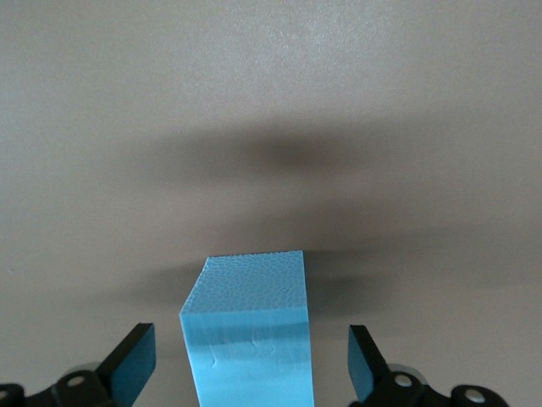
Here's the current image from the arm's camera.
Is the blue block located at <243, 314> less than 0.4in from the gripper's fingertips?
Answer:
no
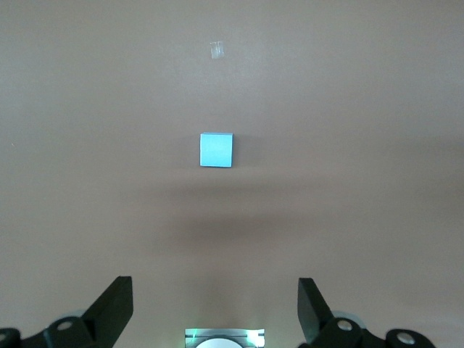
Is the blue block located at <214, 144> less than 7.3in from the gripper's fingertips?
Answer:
no
